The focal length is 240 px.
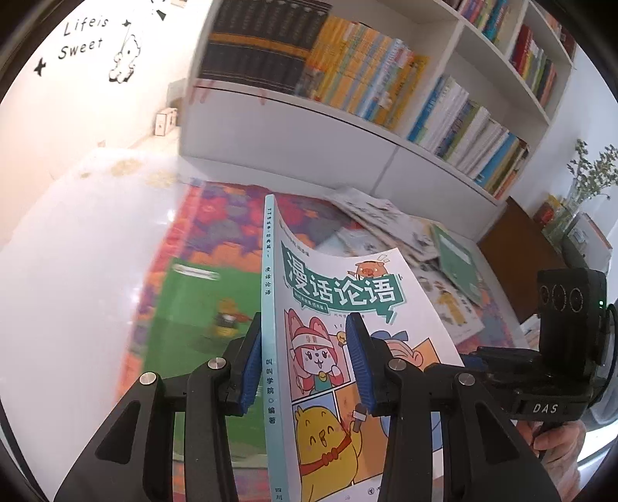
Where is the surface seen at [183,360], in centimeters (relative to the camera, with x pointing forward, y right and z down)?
(18.7, -11.6, 9.6)

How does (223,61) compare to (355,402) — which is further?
(223,61)

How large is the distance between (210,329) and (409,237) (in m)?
0.40

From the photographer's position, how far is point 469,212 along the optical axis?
2.111ft

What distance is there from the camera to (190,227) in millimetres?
308

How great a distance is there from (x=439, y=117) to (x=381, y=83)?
0.608 feet

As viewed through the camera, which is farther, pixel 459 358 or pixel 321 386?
pixel 459 358

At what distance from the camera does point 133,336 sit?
0.618 ft

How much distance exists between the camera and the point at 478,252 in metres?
0.69

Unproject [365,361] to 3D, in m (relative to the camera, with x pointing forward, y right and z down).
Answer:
(0.085, 0.023, 0.041)

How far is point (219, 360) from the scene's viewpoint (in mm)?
78

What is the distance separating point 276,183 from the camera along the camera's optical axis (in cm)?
49.4

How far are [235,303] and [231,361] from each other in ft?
0.59

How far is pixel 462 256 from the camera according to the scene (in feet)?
1.74

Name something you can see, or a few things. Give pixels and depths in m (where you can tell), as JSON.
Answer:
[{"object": "cartoon book", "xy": [340, 305]}, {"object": "flowered rug", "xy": [228, 228], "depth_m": 0.334}, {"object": "white bookshelf", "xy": [432, 76], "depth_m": 0.374}, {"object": "green book", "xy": [201, 321], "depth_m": 0.223}, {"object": "plant", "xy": [583, 185]}, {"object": "brown cabinet", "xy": [518, 247]}]

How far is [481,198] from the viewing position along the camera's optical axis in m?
0.60

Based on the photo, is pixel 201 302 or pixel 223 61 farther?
pixel 223 61

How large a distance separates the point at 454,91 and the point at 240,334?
69.7 centimetres
